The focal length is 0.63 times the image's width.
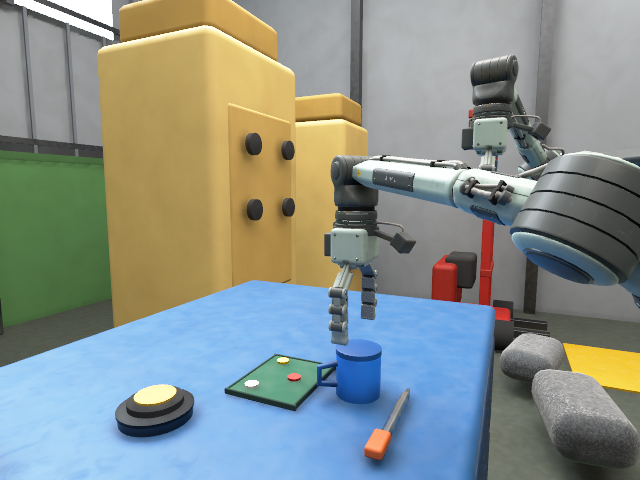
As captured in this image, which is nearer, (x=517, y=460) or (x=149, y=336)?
(x=149, y=336)

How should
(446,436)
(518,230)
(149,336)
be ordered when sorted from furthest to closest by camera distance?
(149,336) → (446,436) → (518,230)

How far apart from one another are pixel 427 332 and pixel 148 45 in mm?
1687

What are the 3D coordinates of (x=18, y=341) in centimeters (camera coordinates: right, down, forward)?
(-234.9, 79.1, 319.4)

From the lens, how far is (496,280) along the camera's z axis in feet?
13.54

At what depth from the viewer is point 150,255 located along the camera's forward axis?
192.1 cm

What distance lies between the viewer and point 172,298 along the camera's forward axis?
1892 millimetres

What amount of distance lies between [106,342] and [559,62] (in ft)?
14.00

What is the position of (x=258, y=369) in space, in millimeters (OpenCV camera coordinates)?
(-108, 226, 717)

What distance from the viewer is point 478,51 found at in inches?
156.35

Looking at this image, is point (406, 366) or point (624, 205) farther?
point (406, 366)

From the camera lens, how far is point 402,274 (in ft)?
14.85

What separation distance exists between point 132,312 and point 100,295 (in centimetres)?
273.0

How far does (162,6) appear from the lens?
183.5 centimetres

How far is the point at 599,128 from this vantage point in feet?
11.92

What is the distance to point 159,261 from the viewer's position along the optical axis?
6.237 feet

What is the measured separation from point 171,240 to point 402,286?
316.0 cm

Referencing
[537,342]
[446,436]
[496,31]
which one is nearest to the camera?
[446,436]

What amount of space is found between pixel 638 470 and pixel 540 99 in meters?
3.05

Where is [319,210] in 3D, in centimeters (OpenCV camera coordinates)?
(-0.4, -22.7, 315.9)

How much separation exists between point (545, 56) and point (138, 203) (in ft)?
11.94

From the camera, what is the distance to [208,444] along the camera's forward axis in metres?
0.52

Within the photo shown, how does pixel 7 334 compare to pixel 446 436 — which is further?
pixel 7 334
